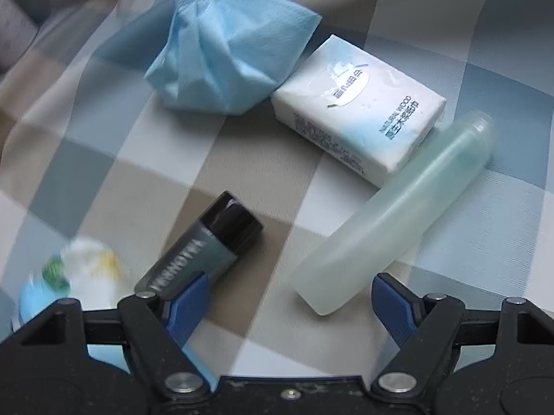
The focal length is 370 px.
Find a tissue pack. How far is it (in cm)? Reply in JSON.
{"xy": [349, 102], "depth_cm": 16.5}
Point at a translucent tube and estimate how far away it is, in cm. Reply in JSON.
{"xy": [390, 223], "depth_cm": 15.1}
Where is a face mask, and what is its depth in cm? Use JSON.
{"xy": [235, 41], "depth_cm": 16.4}
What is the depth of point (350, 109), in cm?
16.4
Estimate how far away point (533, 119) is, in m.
0.171
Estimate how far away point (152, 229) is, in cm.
19.2
